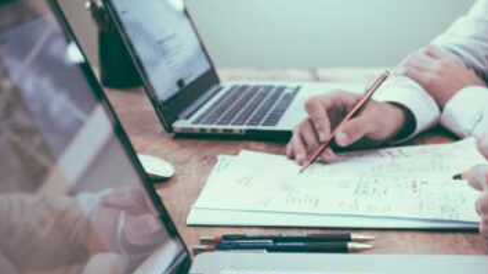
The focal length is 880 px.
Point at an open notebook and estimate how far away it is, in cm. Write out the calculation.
Position in the image: (344, 191)
Endpoints: (195, 202), (474, 191)
Size in pixels = sqrt((474 - 195)^2 + (202 - 191)^2) = 279 px
True size ≈ 26.0 cm
Depth = focal length * true size / size in pixels = 880 * 26.0 / 279 = 82.0 cm
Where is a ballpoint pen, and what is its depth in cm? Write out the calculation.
Position in the image: (286, 238)
Endpoints: (199, 238), (373, 237)
Size in pixels = sqrt((373 - 199)^2 + (238 - 237)^2) = 174 px
True size ≈ 14.6 cm
Depth = focal length * true size / size in pixels = 880 * 14.6 / 174 = 73.8 cm
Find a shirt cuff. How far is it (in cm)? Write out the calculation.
Position in the image: (409, 101)
Endpoints: (386, 80), (436, 123)
Size in pixels = sqrt((436 - 386)^2 + (123 - 80)^2) = 66 px
True size ≈ 7.7 cm
Depth = focal length * true size / size in pixels = 880 * 7.7 / 66 = 102.7 cm
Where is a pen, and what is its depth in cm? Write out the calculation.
Position in the image: (286, 247)
Endpoints: (194, 247), (371, 247)
Size in pixels = 371 - 194 = 177 px
True size ≈ 14.6 cm
Depth = focal length * true size / size in pixels = 880 * 14.6 / 177 = 72.6 cm
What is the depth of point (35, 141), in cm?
60.8
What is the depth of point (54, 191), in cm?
60.6
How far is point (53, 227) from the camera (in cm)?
59.9
